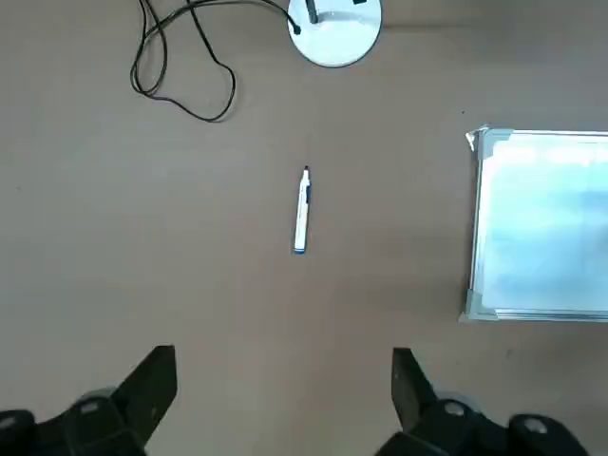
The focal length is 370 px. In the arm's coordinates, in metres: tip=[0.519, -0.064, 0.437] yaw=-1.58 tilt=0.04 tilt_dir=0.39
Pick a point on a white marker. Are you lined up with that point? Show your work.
White marker: at (305, 184)
Going straight down, the gripper lands at: (309, 240)
Error right in the image ~ -0.006 m
Error up in the image ~ 0.088 m
Image right, in the arm's axes = (cos(yaw), sin(yaw)) = (cos(-1.58), sin(-1.58)) = (-0.009, -1.000)
Image up, in the arm's axes = (-sin(yaw), cos(yaw)) = (1.000, -0.009)
Move = error right * image right + error up * image up = -0.006 * (-0.009, -1.000) + 0.088 * (1.000, -0.009) = (0.088, 0.005) m
New position = tip + move = (0.519, -0.064) + (0.088, 0.005) = (0.607, -0.059) m
Distance to move = sqrt(0.088**2 + 0.005**2) = 0.088 m
Lined up (within 0.02 m)? 0.088 >= 0.02, so no
